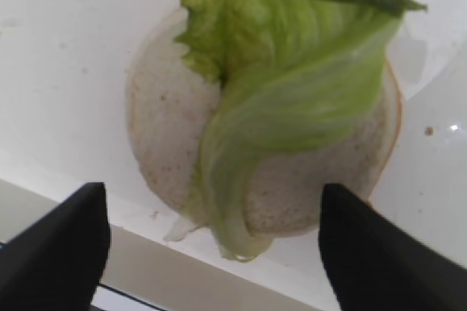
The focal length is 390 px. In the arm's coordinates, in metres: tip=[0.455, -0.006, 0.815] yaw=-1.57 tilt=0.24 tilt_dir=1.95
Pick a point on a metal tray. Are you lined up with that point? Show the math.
Metal tray: at (60, 46)
Spot straight below the gripper: (221, 192)
Offset right in the picture: about -0.068 m
Offset up in the picture: about 0.035 m
Picture right, in the arm's axes = (cos(yaw), sin(yaw)) = (cos(-1.57), sin(-1.57)) = (0.001, -1.000)
Picture up, in the arm's axes = (-sin(yaw), cos(yaw)) = (1.000, 0.001)
Move = offset right * picture right + offset up * picture up = -0.068 * (0.001, -1.000) + 0.035 * (1.000, 0.001) = (0.035, 0.068) m
Goal = tip + move = (0.455, -0.006) + (0.035, 0.068) = (0.490, 0.062) m
Length of the move = sqrt(0.035^2 + 0.068^2) = 0.076 m
Lined up (within 0.02 m)? 0.076 >= 0.02, so no
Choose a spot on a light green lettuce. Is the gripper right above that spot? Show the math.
Light green lettuce: at (293, 85)
Spot straight below the gripper: (221, 192)
Offset right in the picture: about 0.019 m
Offset up in the picture: about 0.042 m
Picture right, in the arm's axes = (cos(yaw), sin(yaw)) = (cos(-1.57), sin(-1.57)) = (0.001, -1.000)
Picture up, in the arm's axes = (-sin(yaw), cos(yaw)) = (1.000, 0.001)
Move = offset right * picture right + offset up * picture up = 0.019 * (0.001, -1.000) + 0.042 * (1.000, 0.001) = (0.042, -0.019) m
Goal = tip + move = (0.455, -0.006) + (0.042, -0.019) = (0.497, -0.025) m
Length of the move = sqrt(0.042^2 + (-0.019)^2) = 0.046 m
Lined up (within 0.02 m)? 0.046 >= 0.02, so no
